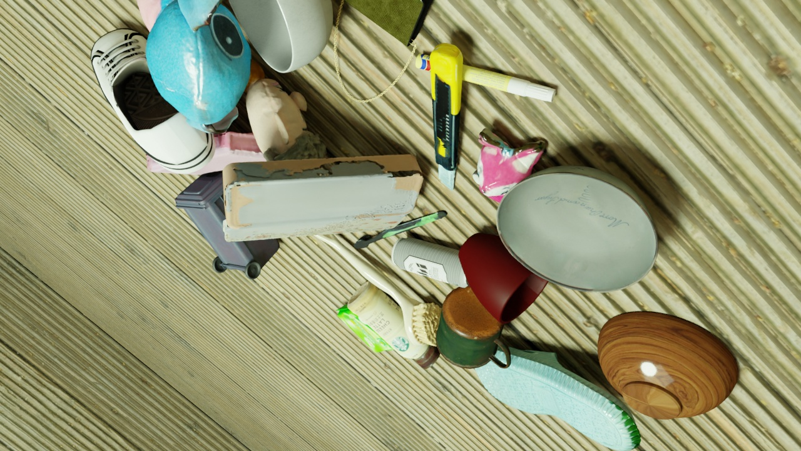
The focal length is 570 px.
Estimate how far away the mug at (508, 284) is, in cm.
66.1
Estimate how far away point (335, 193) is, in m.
0.629
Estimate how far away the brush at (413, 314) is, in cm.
84.0
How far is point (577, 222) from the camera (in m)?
0.515
